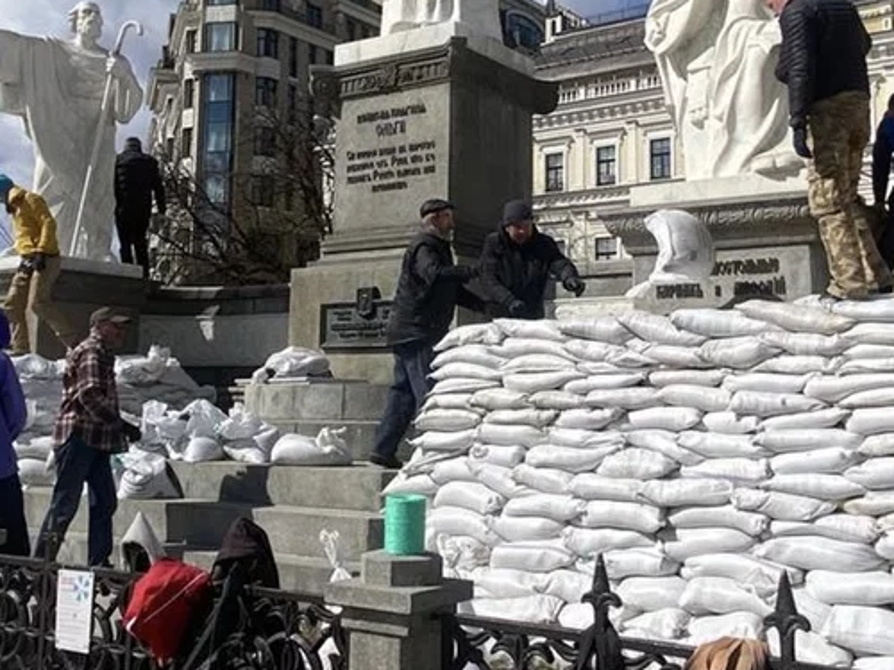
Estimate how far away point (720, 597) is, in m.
4.547
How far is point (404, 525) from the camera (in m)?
3.617
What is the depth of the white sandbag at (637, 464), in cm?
502.7
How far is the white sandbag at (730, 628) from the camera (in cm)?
446.1
